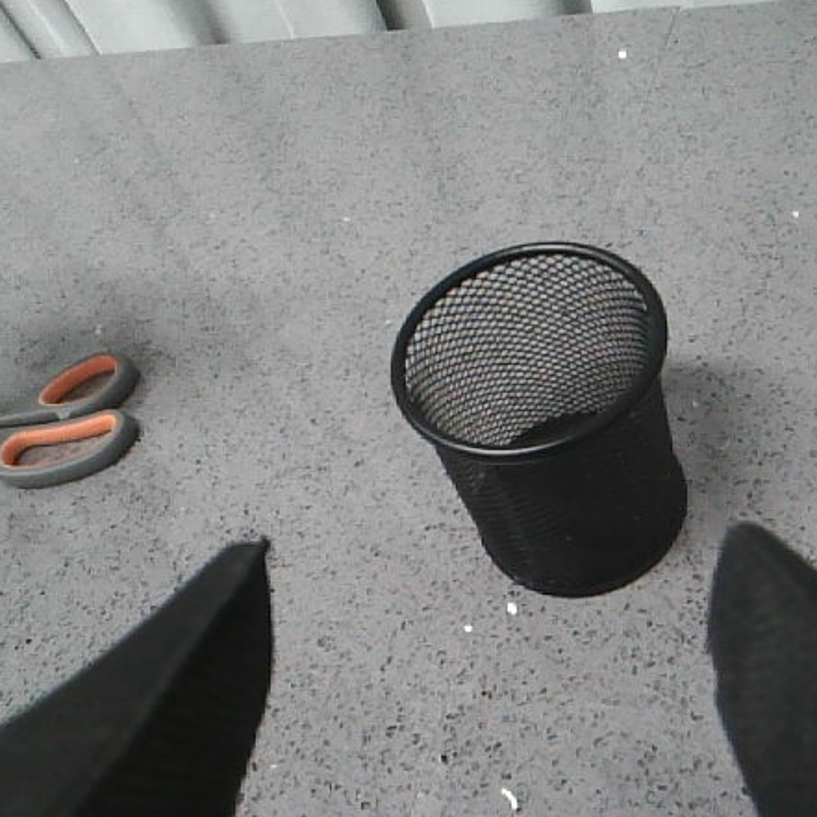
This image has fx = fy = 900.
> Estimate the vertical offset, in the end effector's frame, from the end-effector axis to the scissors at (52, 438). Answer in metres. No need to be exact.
down 0.13
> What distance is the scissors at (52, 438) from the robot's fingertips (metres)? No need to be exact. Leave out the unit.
0.40
